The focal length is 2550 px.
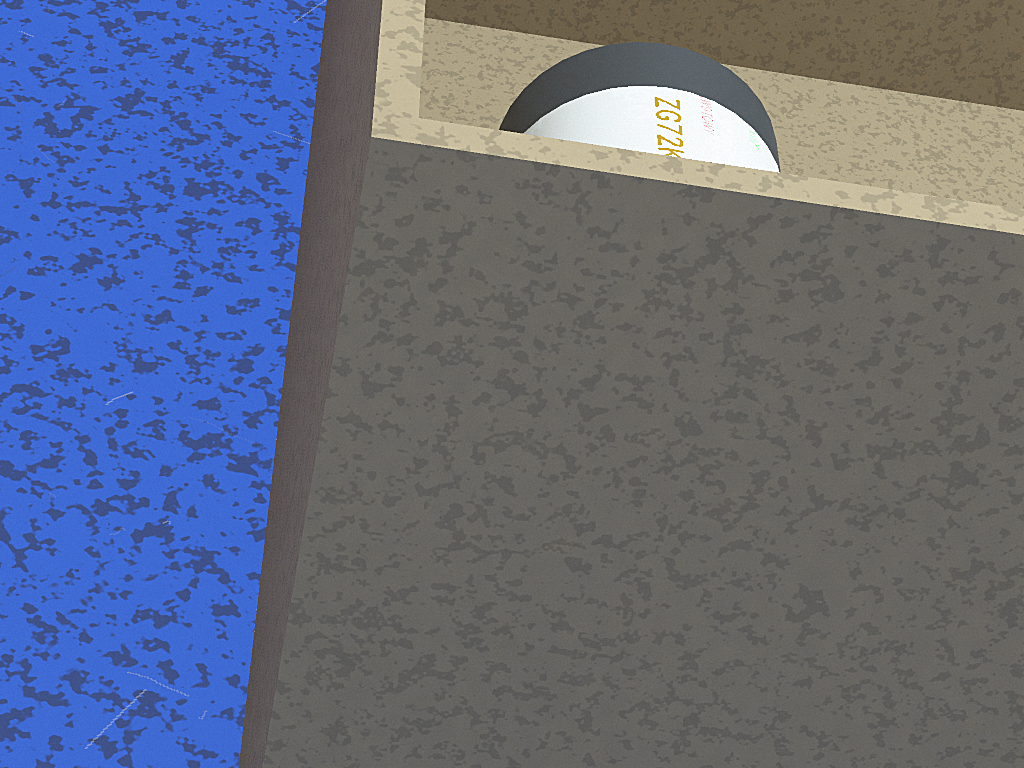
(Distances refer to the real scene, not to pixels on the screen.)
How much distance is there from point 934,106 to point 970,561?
325mm

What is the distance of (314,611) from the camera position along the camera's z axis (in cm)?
27.2

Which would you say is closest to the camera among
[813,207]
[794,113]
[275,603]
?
[813,207]

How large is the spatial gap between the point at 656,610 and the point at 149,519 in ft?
0.591

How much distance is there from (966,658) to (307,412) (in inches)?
3.28

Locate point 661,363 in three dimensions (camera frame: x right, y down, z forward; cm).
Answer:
(1.5, -0.2, 25.0)

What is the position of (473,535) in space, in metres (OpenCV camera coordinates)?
(-0.004, 0.016, 0.265)

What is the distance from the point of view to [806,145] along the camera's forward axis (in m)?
0.556

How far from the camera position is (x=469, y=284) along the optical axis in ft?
0.801

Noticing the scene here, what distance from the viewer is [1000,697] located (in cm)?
28.1

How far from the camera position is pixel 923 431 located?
25.6cm

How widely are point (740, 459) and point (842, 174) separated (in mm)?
300

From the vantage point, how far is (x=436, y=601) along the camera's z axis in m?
0.271

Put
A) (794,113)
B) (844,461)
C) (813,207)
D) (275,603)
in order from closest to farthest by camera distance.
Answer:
(813,207) → (844,461) → (275,603) → (794,113)

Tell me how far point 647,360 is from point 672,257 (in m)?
0.013

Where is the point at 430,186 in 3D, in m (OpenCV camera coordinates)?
(-0.008, -0.018, 0.237)

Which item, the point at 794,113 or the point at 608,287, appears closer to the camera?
the point at 608,287

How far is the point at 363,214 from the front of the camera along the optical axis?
0.239 metres

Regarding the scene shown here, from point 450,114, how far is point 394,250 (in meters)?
0.302

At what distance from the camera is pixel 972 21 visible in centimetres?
56.9

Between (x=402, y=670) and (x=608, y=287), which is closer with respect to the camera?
(x=608, y=287)

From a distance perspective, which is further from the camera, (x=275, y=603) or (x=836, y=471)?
(x=275, y=603)

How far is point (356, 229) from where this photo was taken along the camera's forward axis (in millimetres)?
240
